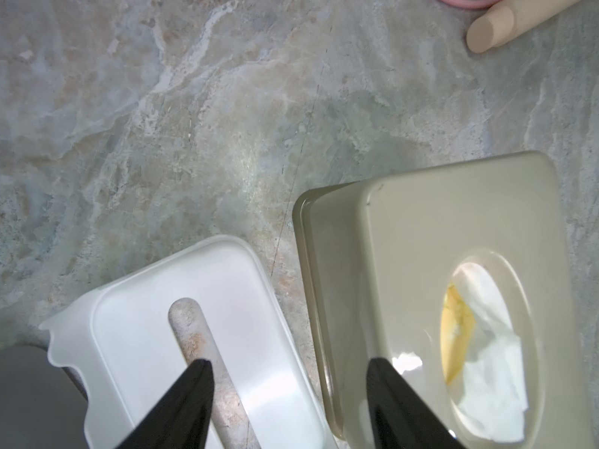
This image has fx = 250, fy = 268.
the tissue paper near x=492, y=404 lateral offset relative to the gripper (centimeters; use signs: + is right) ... 10.3
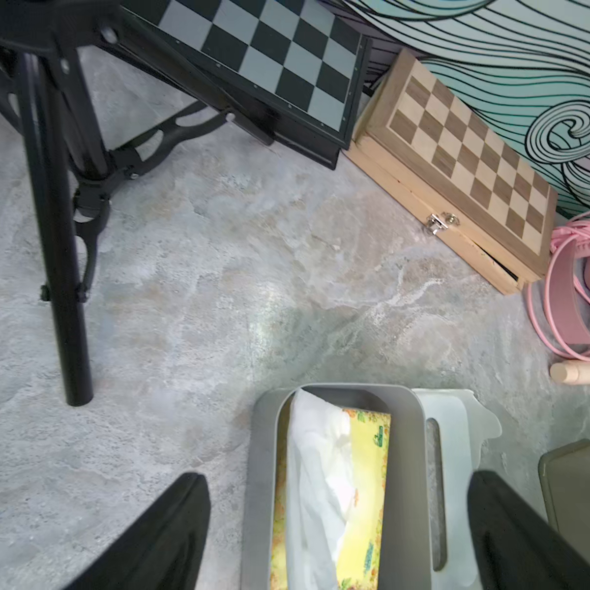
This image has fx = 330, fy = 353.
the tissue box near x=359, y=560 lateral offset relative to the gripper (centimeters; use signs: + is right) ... 1.6
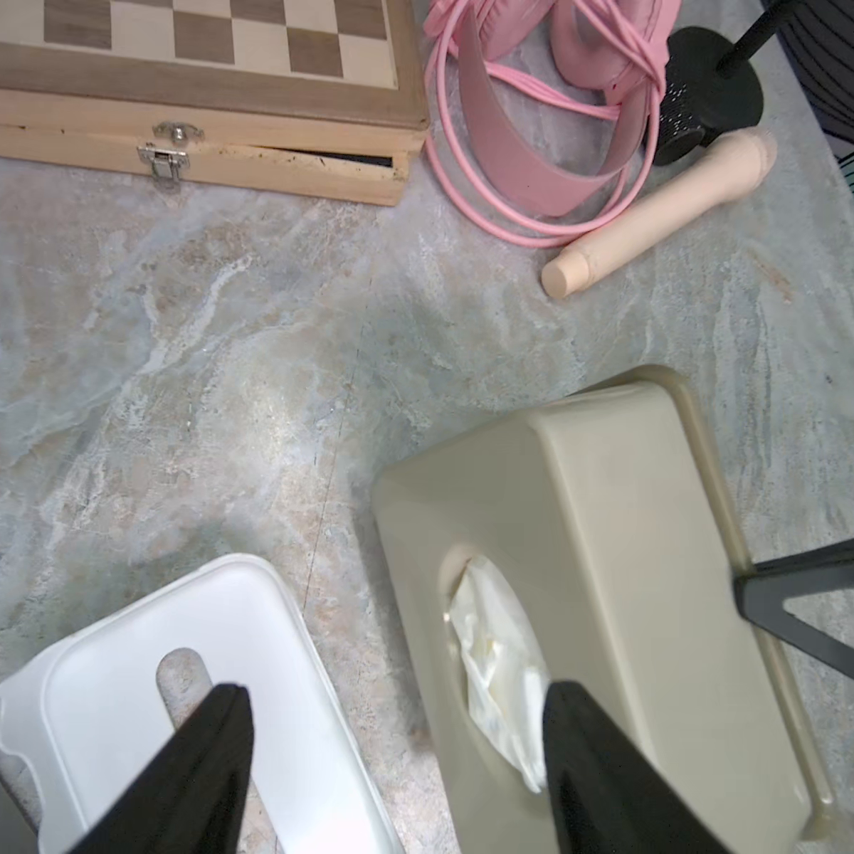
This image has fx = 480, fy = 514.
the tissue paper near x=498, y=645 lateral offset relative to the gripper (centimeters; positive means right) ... 4.0
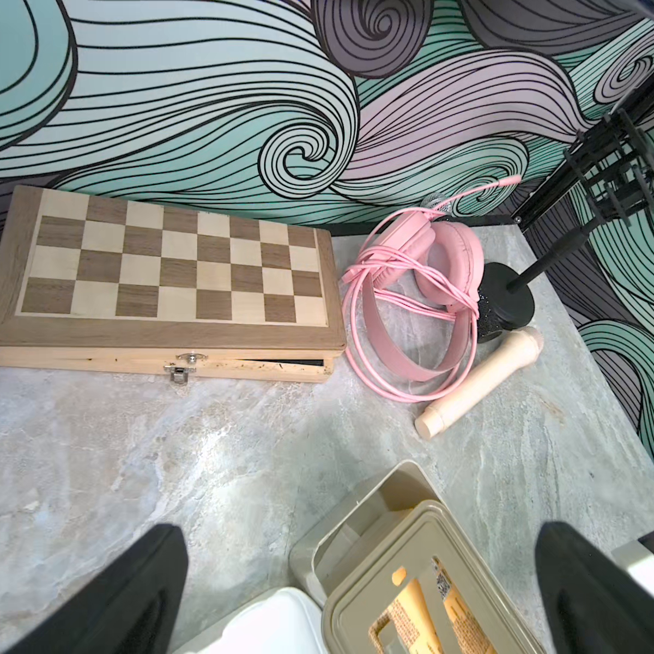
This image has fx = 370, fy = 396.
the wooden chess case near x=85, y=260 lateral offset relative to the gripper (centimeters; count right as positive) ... -23.2
